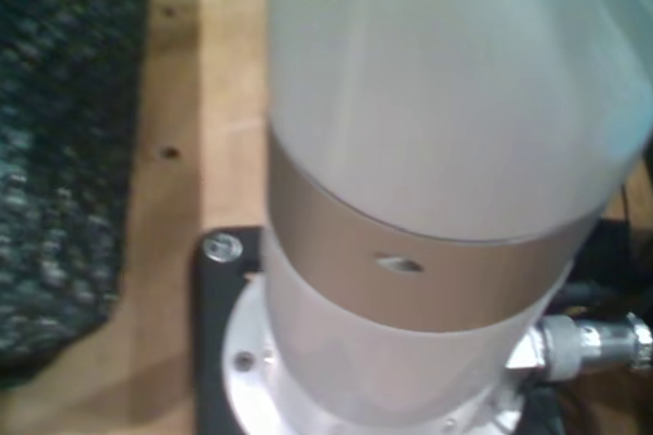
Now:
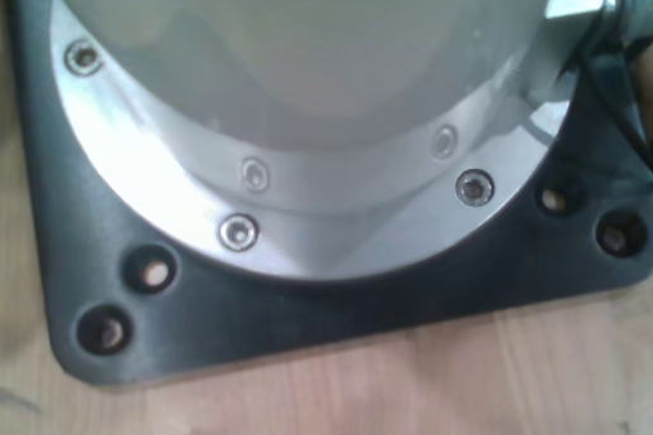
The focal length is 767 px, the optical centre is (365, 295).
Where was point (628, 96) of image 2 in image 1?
[553, 412]
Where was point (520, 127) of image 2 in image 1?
[490, 423]
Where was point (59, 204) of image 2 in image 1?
out of view
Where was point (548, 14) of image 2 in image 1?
[508, 366]
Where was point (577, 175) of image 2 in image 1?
out of view
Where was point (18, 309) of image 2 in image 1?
out of view
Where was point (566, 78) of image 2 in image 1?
[518, 398]
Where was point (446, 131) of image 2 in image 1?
[450, 422]
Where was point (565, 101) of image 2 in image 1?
[517, 411]
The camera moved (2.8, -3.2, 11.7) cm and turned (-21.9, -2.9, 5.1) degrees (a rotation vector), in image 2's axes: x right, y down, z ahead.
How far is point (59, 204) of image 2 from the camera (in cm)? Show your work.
Same point in image 1: out of view, so can't triangulate
Depth ≈ 18.1 cm
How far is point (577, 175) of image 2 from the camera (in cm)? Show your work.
Same point in image 1: out of view, so can't triangulate
Depth ≈ 18.7 cm
